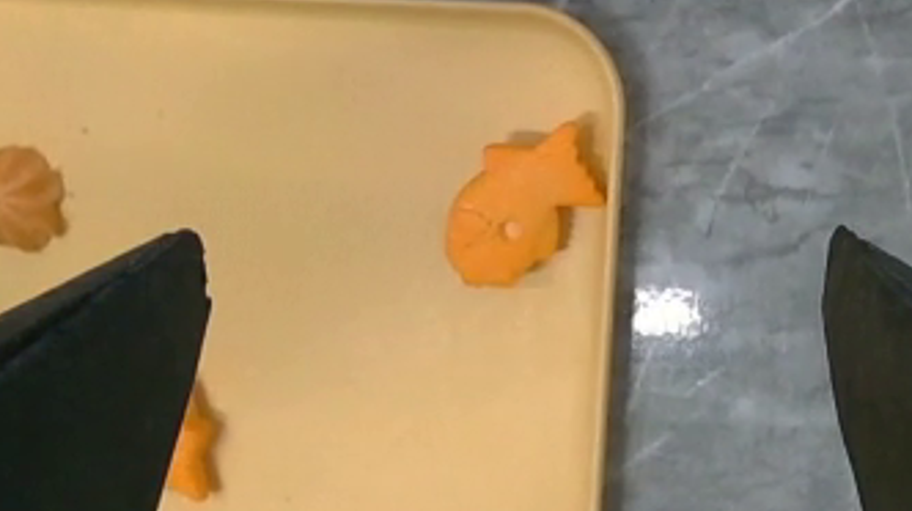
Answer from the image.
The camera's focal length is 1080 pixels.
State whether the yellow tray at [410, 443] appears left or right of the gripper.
left

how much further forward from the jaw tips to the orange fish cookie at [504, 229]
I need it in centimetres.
11.9

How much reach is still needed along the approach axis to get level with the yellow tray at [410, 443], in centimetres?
7.9

